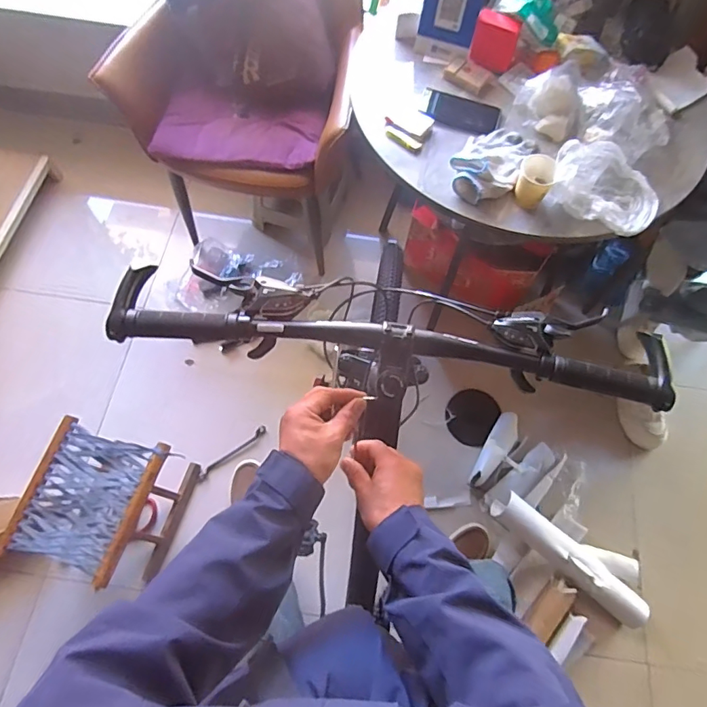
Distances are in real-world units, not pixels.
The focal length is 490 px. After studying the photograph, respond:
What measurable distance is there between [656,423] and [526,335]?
1.055 metres

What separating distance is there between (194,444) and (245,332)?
39.41 inches

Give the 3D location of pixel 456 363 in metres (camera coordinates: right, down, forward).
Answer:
(0.302, 0.029, 1.409)

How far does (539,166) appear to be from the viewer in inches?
34.27

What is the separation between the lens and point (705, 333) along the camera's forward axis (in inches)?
50.97

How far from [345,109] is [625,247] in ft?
3.229

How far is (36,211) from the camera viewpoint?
165.7cm

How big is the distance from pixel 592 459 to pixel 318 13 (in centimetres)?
138.3

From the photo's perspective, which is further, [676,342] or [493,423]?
[676,342]

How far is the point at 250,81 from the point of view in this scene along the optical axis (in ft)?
4.012

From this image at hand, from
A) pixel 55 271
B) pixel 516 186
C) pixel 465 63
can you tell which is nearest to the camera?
pixel 516 186

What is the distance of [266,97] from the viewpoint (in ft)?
4.076

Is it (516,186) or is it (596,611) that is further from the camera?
(596,611)

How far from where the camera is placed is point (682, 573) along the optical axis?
61.65 inches

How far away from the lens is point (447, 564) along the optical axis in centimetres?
51.2

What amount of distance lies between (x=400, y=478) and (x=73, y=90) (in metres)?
1.886

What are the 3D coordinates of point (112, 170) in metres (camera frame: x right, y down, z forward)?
(-0.946, -0.723, 1.949)

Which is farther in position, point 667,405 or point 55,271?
point 55,271

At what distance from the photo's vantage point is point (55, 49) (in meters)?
1.631

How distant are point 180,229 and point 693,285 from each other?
158.3 cm

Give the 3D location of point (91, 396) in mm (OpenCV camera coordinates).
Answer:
(-796, 129, 1539)

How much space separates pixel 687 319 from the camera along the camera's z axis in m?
1.326

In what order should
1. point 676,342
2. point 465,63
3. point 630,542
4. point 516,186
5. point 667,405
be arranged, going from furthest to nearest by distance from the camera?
point 676,342
point 630,542
point 465,63
point 516,186
point 667,405
